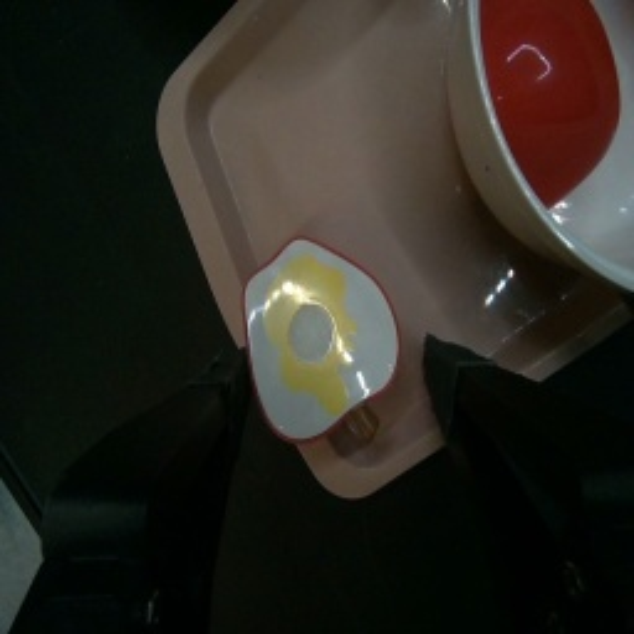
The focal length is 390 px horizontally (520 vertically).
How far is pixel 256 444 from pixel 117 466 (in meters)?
0.10

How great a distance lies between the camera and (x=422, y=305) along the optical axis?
0.501 feet

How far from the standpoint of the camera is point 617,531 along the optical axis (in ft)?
0.23

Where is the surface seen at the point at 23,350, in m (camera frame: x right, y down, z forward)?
(-0.148, 0.013, 0.192)

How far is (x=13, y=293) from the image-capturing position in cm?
19.1

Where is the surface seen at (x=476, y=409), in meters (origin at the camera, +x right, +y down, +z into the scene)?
(0.044, 0.020, 0.108)

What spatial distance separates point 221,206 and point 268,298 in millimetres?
45

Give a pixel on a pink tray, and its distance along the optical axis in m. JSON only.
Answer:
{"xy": [273, 125], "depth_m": 0.157}

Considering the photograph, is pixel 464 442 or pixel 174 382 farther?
pixel 174 382

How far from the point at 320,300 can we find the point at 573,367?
102mm

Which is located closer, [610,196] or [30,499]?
[610,196]

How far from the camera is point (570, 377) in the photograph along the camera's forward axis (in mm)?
149

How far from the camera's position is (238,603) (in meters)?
0.18

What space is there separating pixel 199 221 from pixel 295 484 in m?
0.09

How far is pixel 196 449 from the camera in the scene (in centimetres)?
9.4

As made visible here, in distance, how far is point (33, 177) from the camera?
184mm

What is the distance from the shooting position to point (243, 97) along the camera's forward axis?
0.518 feet

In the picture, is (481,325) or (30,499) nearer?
(481,325)
